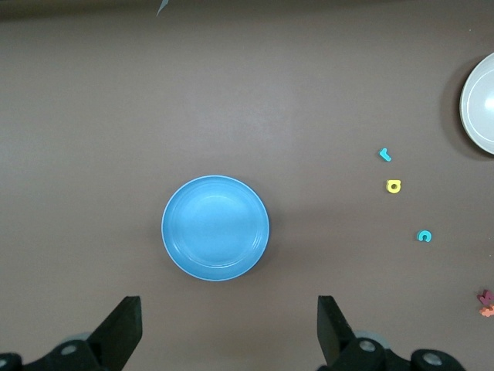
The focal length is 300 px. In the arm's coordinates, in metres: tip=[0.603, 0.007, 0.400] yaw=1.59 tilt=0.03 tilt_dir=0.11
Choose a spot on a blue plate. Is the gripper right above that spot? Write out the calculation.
Blue plate: pixel (214, 224)
Where the gripper would land: (243, 197)
Error right in the image ≈ -0.056 m
Error up in the image ≈ -0.051 m
Image right, in the arm's axes = (cos(yaw), sin(yaw)) = (cos(1.59), sin(1.59)) = (-0.019, 1.000)
Image up, in the arm's axes = (-sin(yaw), cos(yaw)) = (-1.000, -0.019)
Move = error right * image right + error up * image up = -0.056 * (-0.019, 1.000) + (-0.051) * (-1.000, -0.019) = (0.052, -0.055) m
Goal = tip + move = (0.603, 0.007) + (0.052, -0.055) = (0.655, -0.048) m
Length of the move = sqrt(0.052^2 + (-0.055)^2) = 0.076 m
Lined up (within 0.02 m)? 0.076 >= 0.02, so no
